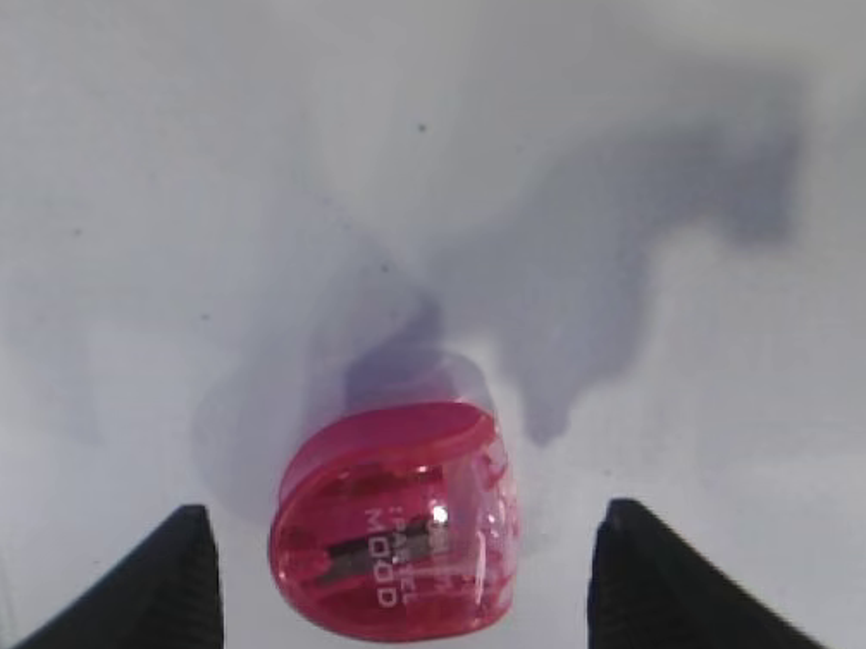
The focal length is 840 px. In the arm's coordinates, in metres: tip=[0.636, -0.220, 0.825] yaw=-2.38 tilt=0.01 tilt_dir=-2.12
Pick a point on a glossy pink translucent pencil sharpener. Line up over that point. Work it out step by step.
Glossy pink translucent pencil sharpener: at (393, 527)
Where the gripper would land: (399, 481)
Gap right in the picture ≈ -0.001 m
Gap up in the picture ≈ -0.008 m
Picture right, in the arm's axes = (cos(yaw), sin(yaw)) = (cos(-2.38), sin(-2.38)) = (-0.724, -0.690)
Picture up, in the arm's axes = (-sin(yaw), cos(yaw)) = (0.690, -0.724)
Move = gap right × picture right + gap up × picture up = -0.001 × (-0.724, -0.690) + (-0.008) × (0.690, -0.724) = (-0.005, 0.006) m
New position = tip + move = (0.636, -0.220) + (-0.005, 0.006) = (0.631, -0.214) m
Distance to move = √((-0.005)² + 0.006²) = 0.008 m
Lined up already (within 0.02 m)? 0.008 < 0.02, so yes
